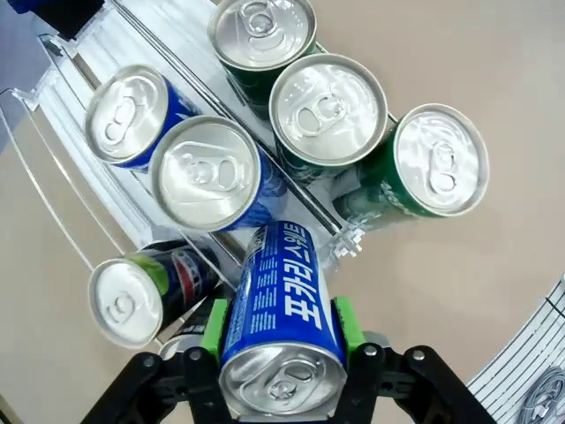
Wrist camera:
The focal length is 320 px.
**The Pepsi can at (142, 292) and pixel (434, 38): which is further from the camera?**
I think pixel (434, 38).

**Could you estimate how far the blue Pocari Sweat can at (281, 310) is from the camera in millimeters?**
I'd estimate 116 mm.

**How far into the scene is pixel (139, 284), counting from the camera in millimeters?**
It's about 156 mm away.

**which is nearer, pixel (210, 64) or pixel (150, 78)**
Pixel (150, 78), I think.

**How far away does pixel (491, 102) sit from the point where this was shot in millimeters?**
Roughly 260 mm.

